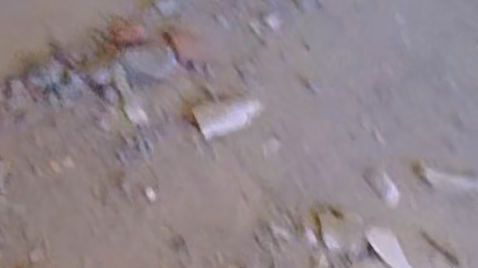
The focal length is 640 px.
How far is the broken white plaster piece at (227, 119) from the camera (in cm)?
63.0
